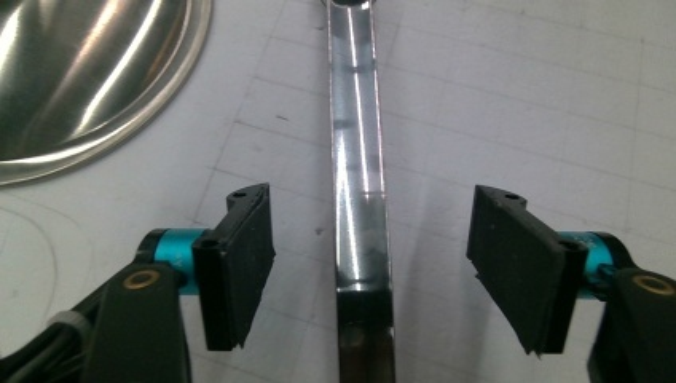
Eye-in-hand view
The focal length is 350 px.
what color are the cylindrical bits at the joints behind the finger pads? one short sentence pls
They're teal blue.
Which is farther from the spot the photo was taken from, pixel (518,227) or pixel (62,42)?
pixel (62,42)
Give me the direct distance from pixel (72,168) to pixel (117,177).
1.6 centimeters
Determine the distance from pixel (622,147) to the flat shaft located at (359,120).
9.8 centimeters
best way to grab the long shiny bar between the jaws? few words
Pinch its long sides, firmly
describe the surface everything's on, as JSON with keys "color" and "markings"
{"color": "white", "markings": "faint grid lines"}
